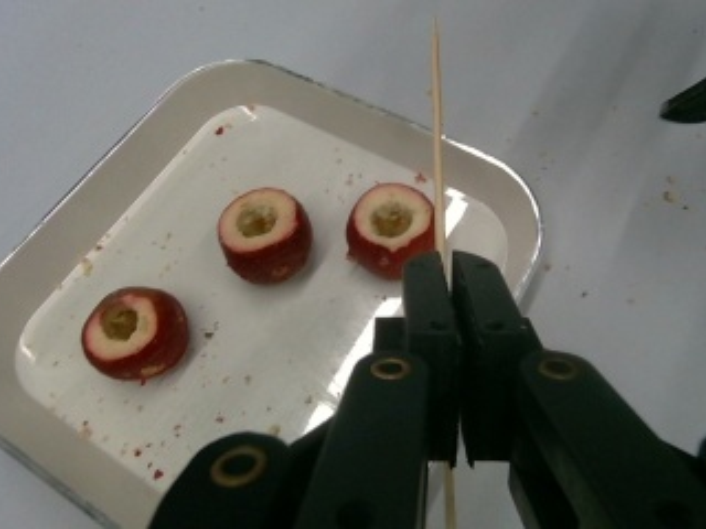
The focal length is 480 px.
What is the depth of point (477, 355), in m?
0.074
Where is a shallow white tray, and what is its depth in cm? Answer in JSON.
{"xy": [245, 128], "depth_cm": 19.3}
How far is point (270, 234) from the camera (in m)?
0.150
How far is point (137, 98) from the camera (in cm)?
20.6
